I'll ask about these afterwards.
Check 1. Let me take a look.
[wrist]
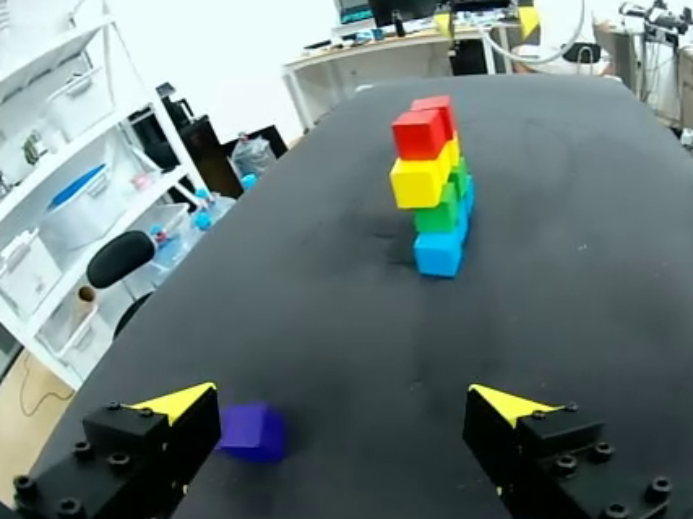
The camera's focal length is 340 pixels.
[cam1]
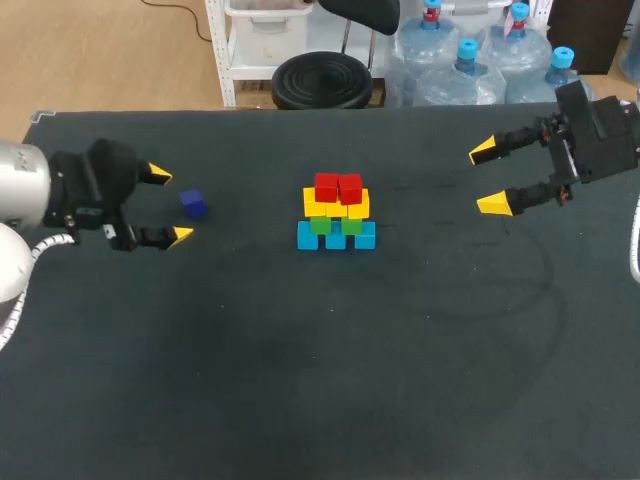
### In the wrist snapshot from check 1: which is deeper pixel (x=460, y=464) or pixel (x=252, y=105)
pixel (x=252, y=105)

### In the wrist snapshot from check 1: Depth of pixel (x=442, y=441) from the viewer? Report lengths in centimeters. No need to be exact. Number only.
17

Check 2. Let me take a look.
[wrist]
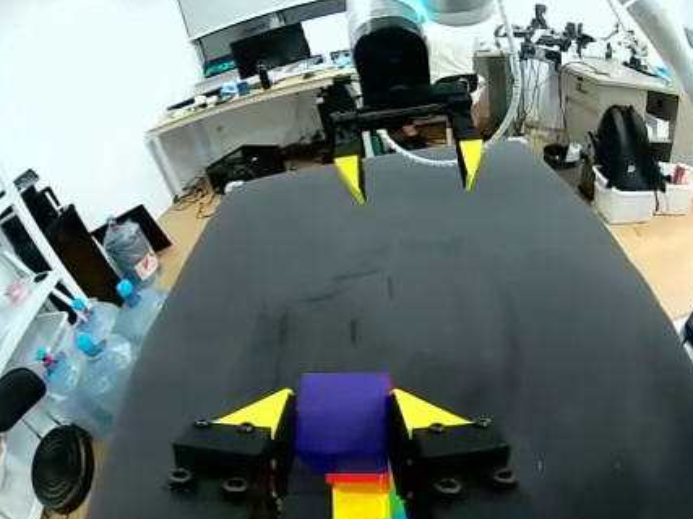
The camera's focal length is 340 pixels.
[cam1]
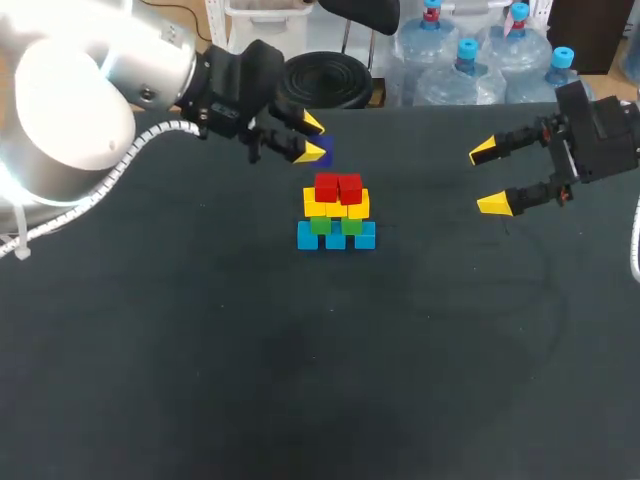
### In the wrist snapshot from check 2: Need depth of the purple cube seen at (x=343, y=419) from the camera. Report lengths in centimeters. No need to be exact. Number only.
10

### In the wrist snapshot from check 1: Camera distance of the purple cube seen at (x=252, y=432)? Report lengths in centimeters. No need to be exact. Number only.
18

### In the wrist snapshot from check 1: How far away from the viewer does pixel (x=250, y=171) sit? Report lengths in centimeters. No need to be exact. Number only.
209

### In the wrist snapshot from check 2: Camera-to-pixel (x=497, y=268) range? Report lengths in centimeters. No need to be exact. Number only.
40

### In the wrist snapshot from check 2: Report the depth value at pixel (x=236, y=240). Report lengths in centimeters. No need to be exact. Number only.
58

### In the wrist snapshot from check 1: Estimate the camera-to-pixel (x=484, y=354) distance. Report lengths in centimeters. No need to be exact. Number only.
21

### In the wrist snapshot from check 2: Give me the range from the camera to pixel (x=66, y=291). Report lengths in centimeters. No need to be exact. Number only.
129

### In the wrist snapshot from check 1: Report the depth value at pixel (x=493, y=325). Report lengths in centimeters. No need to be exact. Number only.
22

